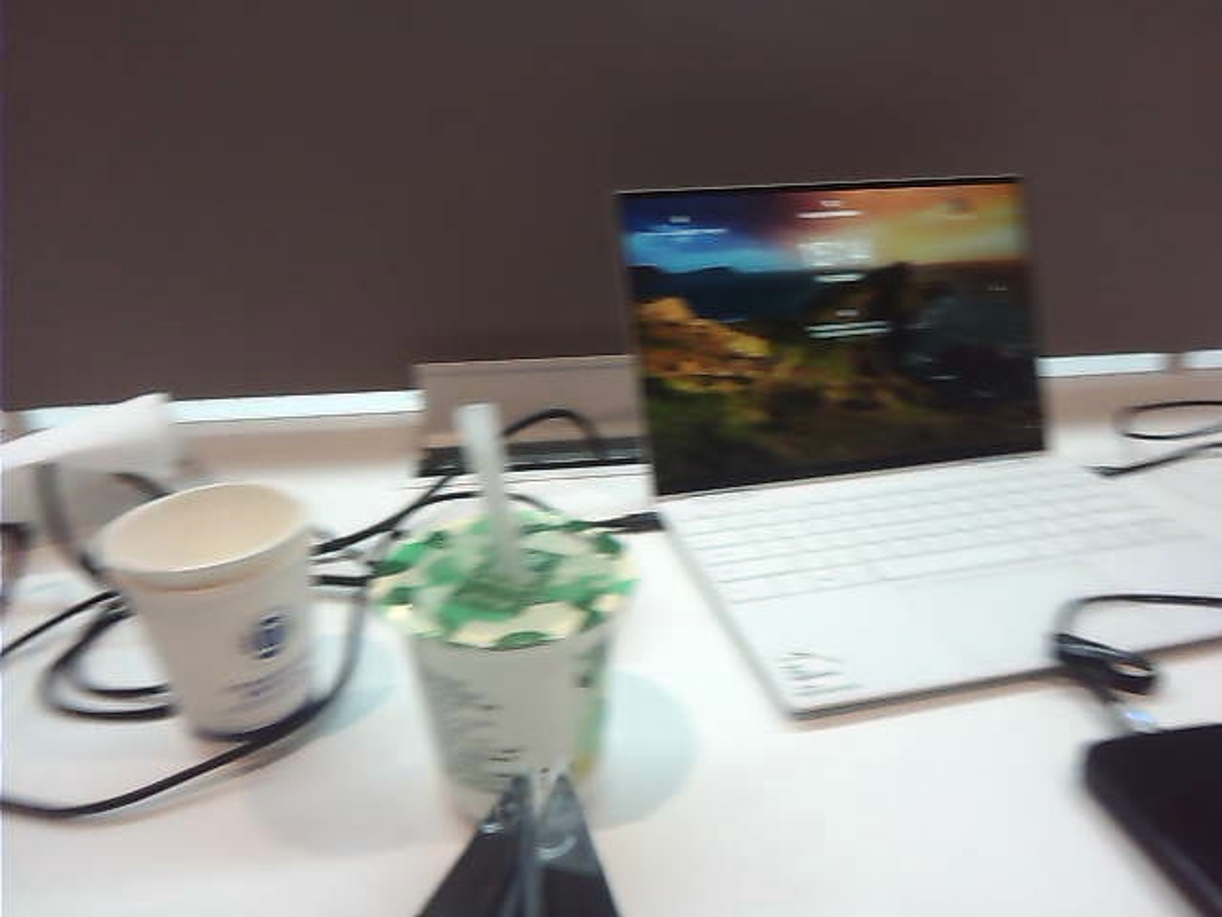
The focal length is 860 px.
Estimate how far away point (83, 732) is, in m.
0.37
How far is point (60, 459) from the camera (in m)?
0.50
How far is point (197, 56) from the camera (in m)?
0.60
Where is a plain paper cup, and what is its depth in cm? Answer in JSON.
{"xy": [210, 604], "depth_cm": 31.5}
